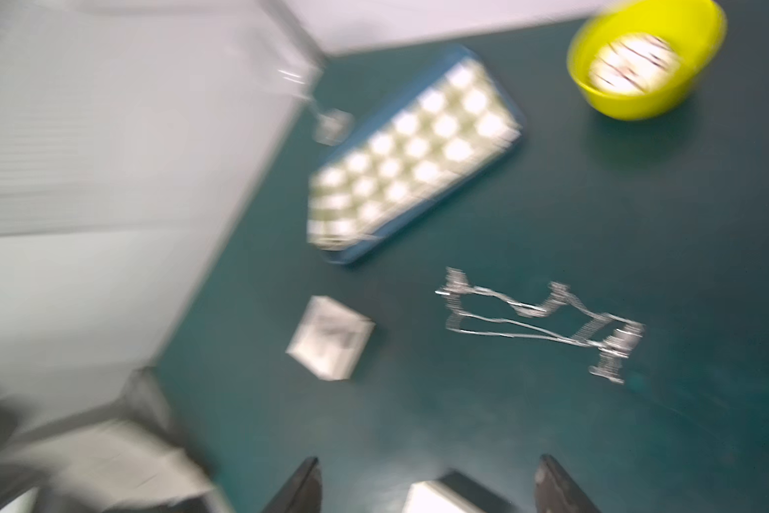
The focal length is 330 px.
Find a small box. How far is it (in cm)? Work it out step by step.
Pixel: (330, 336)
Endpoints: (313, 371), (345, 307)
Span in pixels = sqrt((345 - 313)**2 + (371 - 307)**2) = 72 px
Physical span ~ 7.9 cm
Distance from the camera = focal length * physical span / span in pixels = 330 * 7.9 / 72 = 36.2 cm
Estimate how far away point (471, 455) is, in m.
0.305
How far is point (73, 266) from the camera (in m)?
0.563
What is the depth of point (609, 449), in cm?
25.7
